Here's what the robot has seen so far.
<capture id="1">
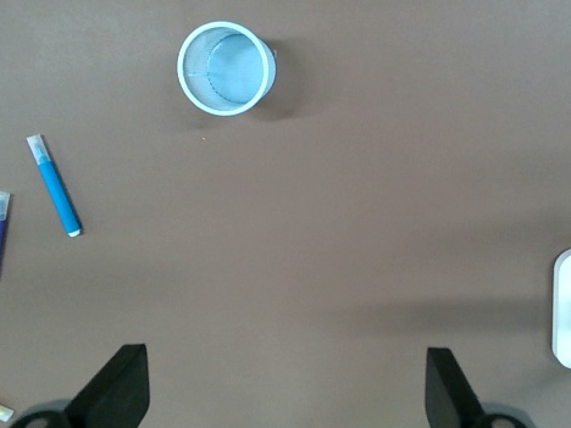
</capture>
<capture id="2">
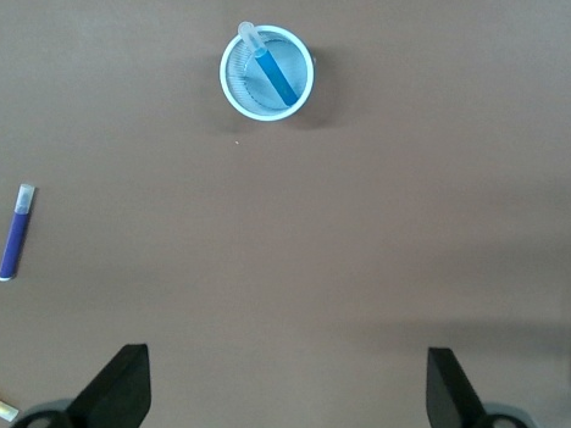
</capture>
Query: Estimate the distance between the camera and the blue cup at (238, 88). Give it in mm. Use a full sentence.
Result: The estimated depth of the blue cup at (238, 88) from the camera is 504 mm.
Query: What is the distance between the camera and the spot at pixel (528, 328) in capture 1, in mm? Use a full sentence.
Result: The z-distance from the camera to the spot at pixel (528, 328) in capture 1 is 612 mm.
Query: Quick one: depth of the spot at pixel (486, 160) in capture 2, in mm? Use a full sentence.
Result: The spot at pixel (486, 160) in capture 2 is at a depth of 542 mm.
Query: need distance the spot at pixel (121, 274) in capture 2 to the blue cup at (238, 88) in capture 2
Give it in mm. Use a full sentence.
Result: distance from the spot at pixel (121, 274) in capture 2 to the blue cup at (238, 88) in capture 2 is roughly 294 mm
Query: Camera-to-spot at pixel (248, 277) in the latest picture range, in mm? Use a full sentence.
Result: In camera coordinates, the spot at pixel (248, 277) in the latest picture has a depth of 613 mm.
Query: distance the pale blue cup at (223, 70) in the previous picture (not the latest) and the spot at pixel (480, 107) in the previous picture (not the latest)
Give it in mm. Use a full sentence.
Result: The segment joining the pale blue cup at (223, 70) in the previous picture (not the latest) and the spot at pixel (480, 107) in the previous picture (not the latest) has a length of 306 mm.
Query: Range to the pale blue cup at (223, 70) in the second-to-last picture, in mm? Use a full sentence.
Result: In camera coordinates, the pale blue cup at (223, 70) in the second-to-last picture has a depth of 550 mm.
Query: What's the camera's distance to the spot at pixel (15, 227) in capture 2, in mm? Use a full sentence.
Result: Along the camera's viewing axis, the spot at pixel (15, 227) in capture 2 is 618 mm out.
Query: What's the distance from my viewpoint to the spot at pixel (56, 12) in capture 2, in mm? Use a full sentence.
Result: Seen from the camera, the spot at pixel (56, 12) in capture 2 lies at a depth of 552 mm.
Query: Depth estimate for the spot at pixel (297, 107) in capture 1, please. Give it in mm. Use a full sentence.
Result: The image puts the spot at pixel (297, 107) in capture 1 at a depth of 559 mm.
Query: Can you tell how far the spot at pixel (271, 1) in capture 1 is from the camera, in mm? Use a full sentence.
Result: The spot at pixel (271, 1) in capture 1 lies at roughly 527 mm from the camera.
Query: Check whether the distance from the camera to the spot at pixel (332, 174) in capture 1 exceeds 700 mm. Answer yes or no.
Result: No
